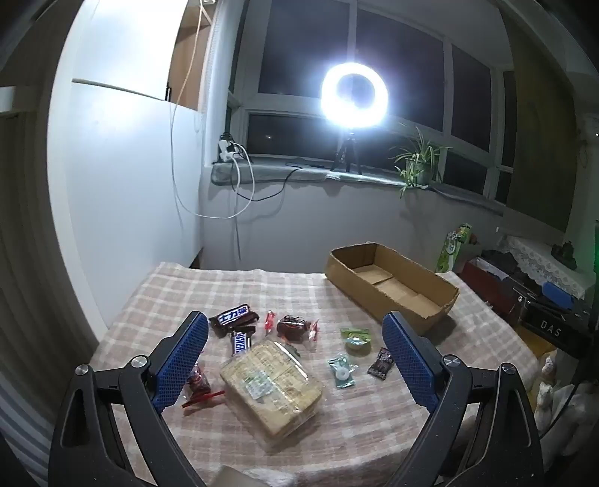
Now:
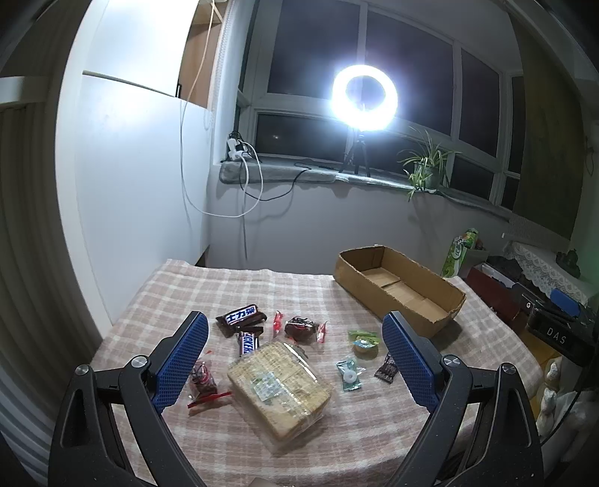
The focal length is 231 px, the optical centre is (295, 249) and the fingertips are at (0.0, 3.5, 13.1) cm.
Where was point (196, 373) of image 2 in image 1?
[189, 374]
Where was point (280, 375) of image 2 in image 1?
[271, 373]
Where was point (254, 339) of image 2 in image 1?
[246, 338]
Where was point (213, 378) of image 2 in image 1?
[206, 378]
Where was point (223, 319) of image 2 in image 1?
[216, 320]
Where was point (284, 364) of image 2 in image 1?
[275, 363]
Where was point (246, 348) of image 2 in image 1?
[239, 348]
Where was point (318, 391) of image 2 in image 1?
[309, 388]
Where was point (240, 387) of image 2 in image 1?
[232, 386]
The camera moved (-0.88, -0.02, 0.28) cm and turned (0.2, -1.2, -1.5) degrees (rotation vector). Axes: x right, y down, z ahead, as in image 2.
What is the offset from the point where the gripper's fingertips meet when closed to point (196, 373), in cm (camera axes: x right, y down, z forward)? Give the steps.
Same point in image 1: (189, 374)
Lens distortion: too large to triangulate
Estimated depth ≈ 21.5 cm
Right of the camera ≈ -11.1 cm
Down from the camera ≈ 14.0 cm
From the fingertips = (right, down, depth) − fingertips = (-11.1, 14.0, 21.5) − (0.0, 3.5, 13.1) = (-11.1, 10.5, 8.4) cm
Is that point where the fingertips would close? no
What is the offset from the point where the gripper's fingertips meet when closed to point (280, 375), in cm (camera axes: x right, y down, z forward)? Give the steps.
Same point in image 1: (271, 373)
Lens distortion: too large to triangulate
Estimated depth ≈ 22.3 cm
Right of the camera ≈ -1.6 cm
Down from the camera ≈ 13.6 cm
From the fingertips = (right, down, depth) − fingertips = (-1.6, 13.6, 22.3) − (0.0, 3.5, 13.1) = (-1.6, 10.1, 9.2) cm
Is that point where the fingertips would close? no
